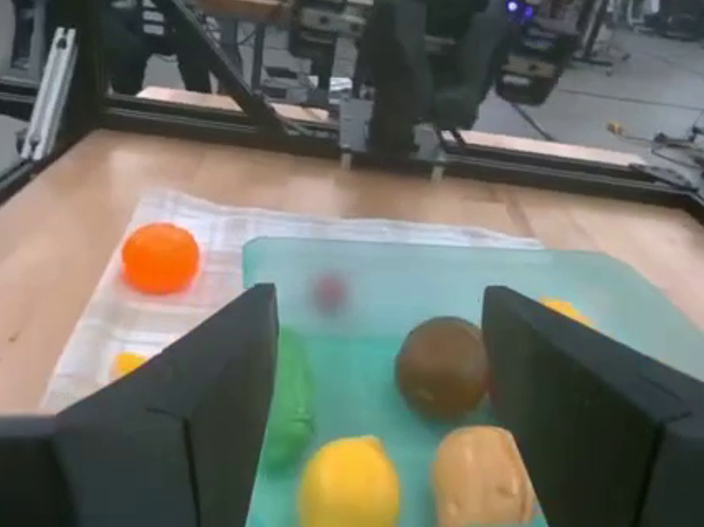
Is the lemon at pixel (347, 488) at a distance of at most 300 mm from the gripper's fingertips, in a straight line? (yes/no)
yes
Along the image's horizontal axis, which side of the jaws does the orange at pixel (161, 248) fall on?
left
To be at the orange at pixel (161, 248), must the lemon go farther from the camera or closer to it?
farther
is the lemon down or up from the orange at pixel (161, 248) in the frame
down
